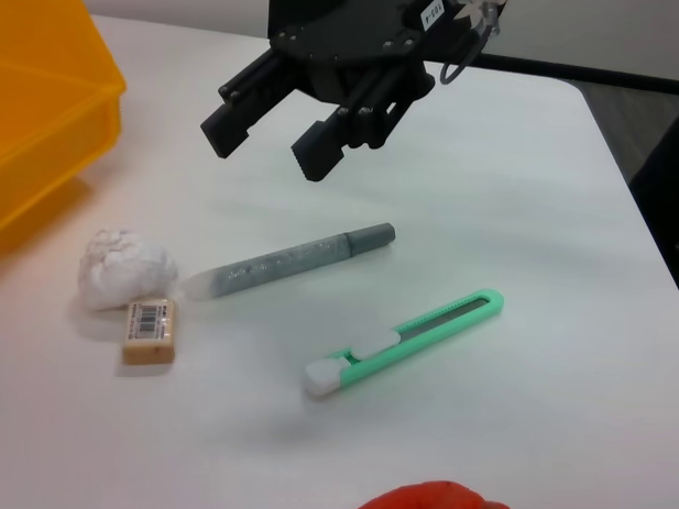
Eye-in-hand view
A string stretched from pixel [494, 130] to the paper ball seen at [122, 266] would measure 341 mm.
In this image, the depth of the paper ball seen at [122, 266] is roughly 320 mm.
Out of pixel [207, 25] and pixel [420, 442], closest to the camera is pixel [420, 442].
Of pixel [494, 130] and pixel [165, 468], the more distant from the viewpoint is pixel [494, 130].
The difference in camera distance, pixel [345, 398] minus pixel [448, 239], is -112 mm.
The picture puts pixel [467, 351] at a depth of 337 mm.
